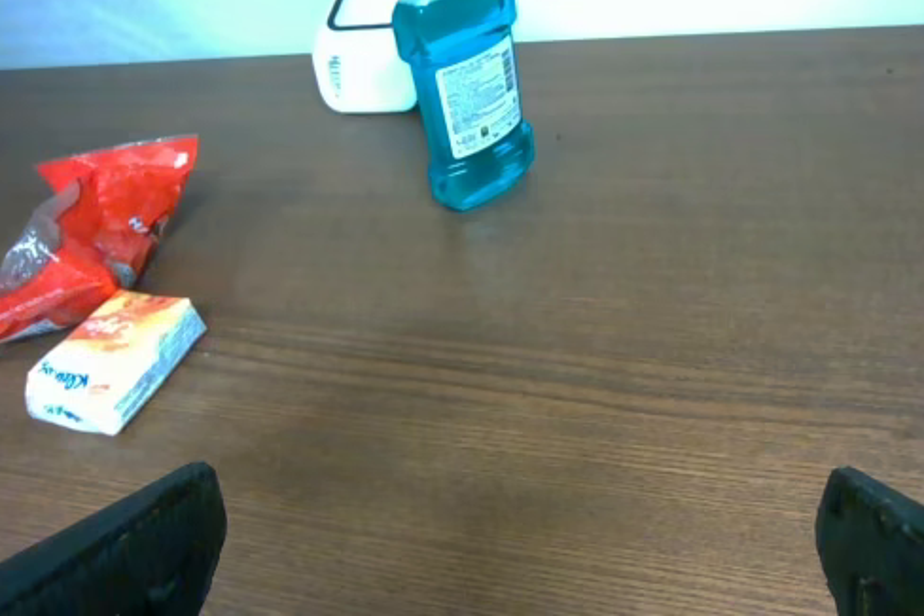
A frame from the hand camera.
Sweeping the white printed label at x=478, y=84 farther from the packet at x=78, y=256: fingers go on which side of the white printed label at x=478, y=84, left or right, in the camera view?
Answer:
left
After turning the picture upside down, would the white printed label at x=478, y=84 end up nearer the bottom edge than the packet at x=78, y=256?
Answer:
yes
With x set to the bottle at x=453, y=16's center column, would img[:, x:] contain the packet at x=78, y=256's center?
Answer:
no
